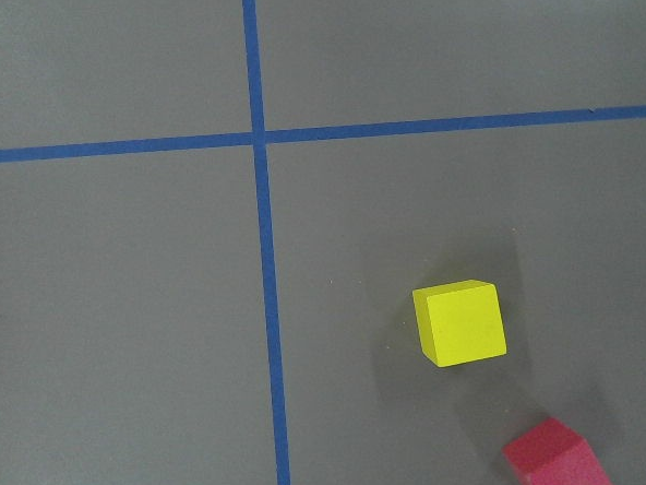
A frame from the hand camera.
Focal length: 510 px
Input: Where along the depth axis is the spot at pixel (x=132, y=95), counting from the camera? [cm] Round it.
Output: About 40 cm from the camera.
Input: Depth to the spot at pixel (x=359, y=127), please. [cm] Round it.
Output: Around 40 cm.
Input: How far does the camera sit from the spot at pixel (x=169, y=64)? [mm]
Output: About 397 mm from the camera.
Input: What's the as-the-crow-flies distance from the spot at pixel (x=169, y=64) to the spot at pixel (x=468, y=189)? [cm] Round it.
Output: Best guess: 26 cm.
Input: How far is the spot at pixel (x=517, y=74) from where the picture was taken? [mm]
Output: It's about 404 mm away.
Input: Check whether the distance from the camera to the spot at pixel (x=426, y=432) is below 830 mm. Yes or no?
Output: yes
